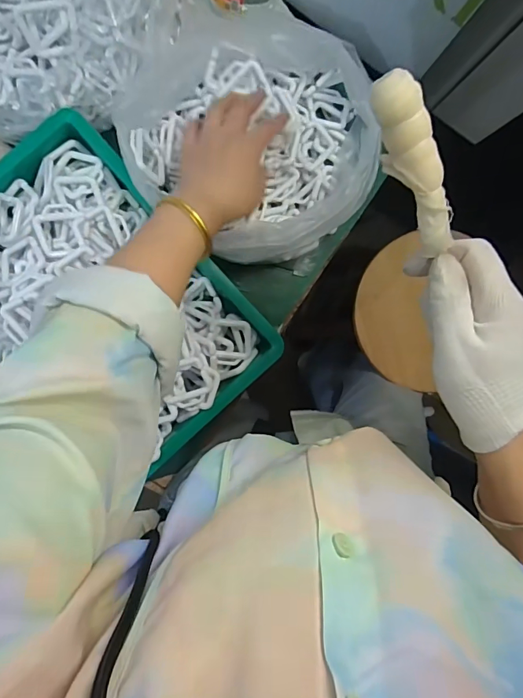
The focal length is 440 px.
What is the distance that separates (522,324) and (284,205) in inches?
12.54

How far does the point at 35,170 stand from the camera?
46.4 centimetres

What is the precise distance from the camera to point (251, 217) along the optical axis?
490 mm

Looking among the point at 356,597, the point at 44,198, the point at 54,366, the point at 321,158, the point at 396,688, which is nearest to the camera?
the point at 396,688

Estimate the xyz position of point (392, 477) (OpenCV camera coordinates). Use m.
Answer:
(0.073, 0.072, 0.245)

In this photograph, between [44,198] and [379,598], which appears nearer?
[379,598]

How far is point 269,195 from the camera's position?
497mm

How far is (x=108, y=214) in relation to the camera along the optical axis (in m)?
0.457

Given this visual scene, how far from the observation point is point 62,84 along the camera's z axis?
0.448 m

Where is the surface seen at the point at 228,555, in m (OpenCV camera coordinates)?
(-0.015, 0.096, 0.203)

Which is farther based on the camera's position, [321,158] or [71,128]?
[321,158]

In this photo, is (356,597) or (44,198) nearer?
(356,597)

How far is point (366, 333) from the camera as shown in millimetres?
753

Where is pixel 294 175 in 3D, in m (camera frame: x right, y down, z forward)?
(0.038, -0.198, 0.498)

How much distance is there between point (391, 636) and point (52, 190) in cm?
47.0

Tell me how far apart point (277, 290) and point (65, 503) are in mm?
400

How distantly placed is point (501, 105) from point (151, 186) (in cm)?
42.2

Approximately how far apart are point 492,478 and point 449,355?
8.8 centimetres

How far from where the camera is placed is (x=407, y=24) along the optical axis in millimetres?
485

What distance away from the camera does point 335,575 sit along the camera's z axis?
0.645 ft

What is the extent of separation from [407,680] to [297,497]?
8.9 cm

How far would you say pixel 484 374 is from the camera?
252 mm

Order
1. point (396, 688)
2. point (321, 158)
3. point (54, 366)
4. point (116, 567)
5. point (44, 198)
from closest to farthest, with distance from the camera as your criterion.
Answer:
point (396, 688) < point (116, 567) < point (54, 366) < point (44, 198) < point (321, 158)
